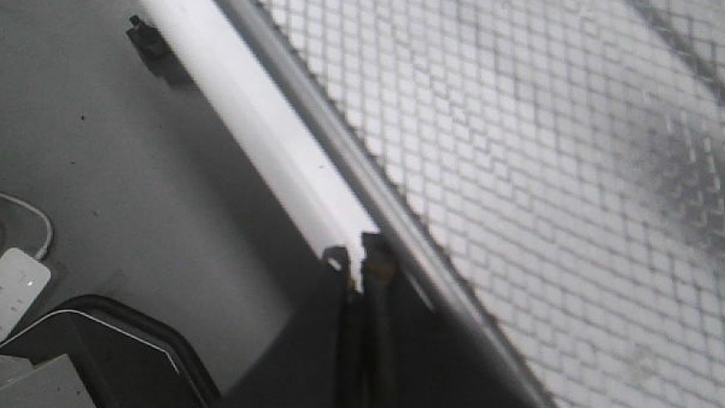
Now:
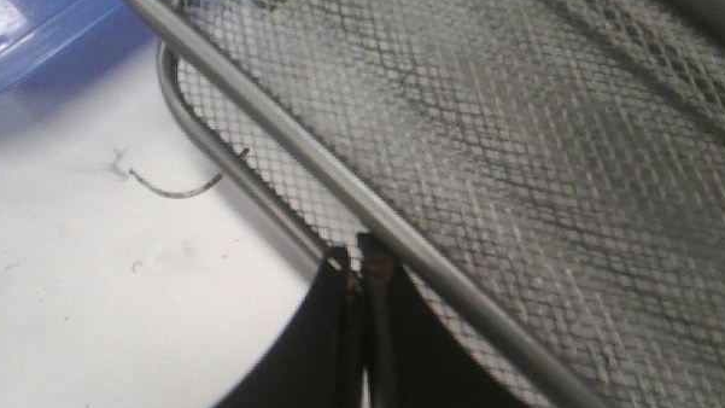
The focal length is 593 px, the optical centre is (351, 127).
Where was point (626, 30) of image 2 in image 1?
out of view
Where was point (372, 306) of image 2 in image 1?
on the gripper
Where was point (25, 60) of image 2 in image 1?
out of view
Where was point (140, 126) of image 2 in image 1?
out of view
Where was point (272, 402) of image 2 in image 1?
on the gripper
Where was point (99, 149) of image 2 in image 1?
out of view
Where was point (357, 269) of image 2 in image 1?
on the gripper
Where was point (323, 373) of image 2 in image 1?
on the gripper
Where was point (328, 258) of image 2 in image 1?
on the gripper
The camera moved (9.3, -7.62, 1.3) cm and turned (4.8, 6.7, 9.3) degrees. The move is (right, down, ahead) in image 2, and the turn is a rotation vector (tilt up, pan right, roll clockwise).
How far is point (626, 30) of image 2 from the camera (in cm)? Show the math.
Same point in image 1: out of view, so can't triangulate
Depth: about 24.1 cm
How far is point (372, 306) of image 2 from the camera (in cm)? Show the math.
Same point in image 1: it moves with the camera, so can't triangulate
Depth: about 8.9 cm
